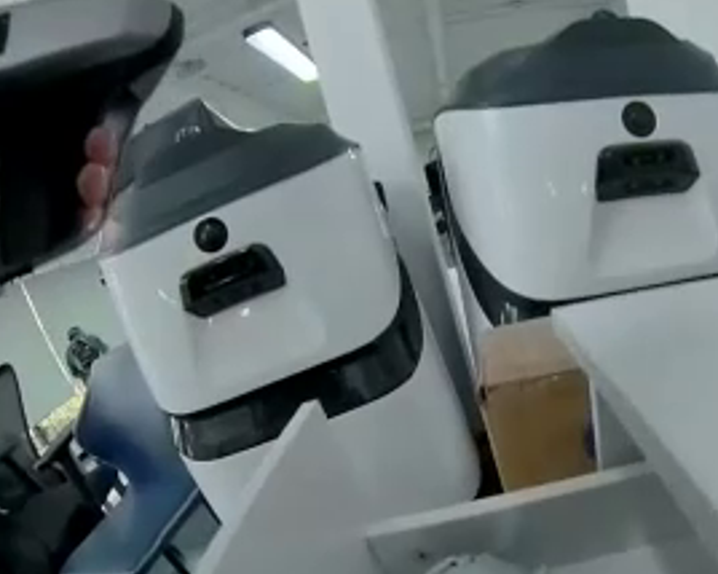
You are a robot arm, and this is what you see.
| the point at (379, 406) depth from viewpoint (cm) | 69.5 |
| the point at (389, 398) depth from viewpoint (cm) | 70.2 |
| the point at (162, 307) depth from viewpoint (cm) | 68.6 |
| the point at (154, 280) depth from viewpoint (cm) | 68.3 |
